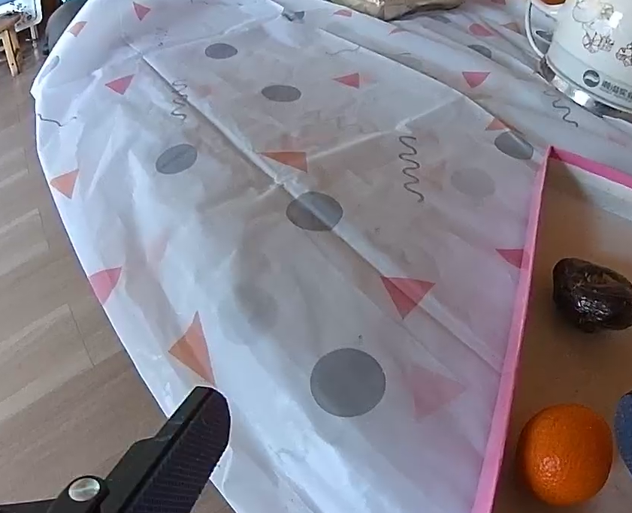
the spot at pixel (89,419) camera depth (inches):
27
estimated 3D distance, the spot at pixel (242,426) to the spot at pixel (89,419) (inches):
25
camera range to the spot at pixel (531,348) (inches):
8
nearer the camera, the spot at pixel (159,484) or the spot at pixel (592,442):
spot at pixel (159,484)
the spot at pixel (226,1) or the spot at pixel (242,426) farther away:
spot at pixel (226,1)
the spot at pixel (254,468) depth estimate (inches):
7
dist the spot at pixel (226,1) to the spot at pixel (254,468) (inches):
20
